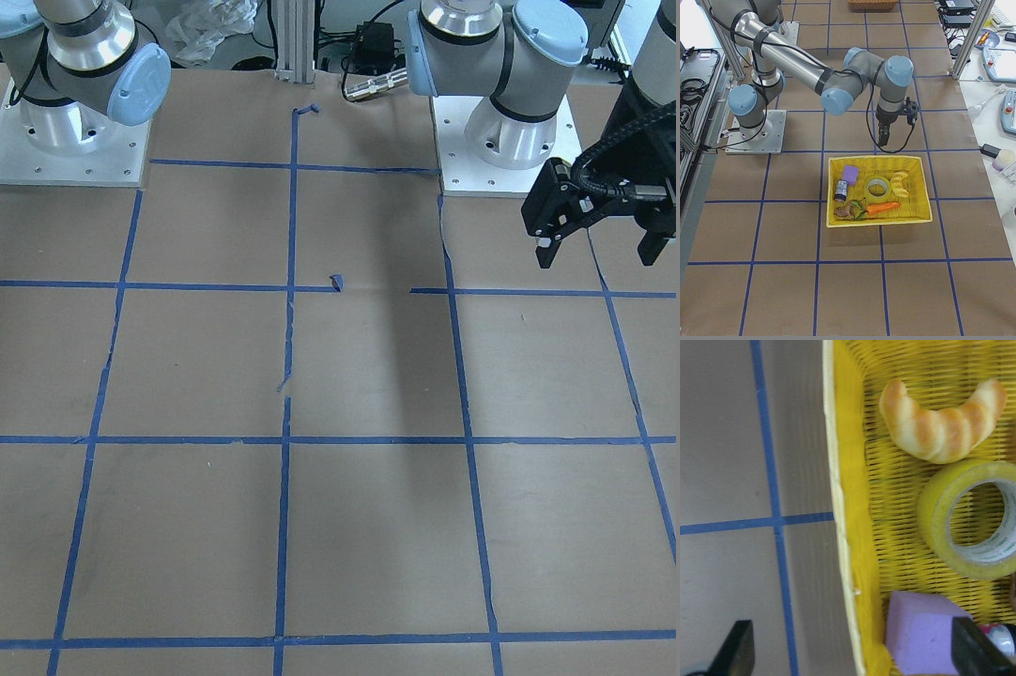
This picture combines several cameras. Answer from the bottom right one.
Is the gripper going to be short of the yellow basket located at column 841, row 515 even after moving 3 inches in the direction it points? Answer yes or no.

Yes.

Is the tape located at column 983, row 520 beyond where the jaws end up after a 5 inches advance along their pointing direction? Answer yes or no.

Yes.

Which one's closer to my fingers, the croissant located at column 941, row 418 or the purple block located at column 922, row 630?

The purple block.

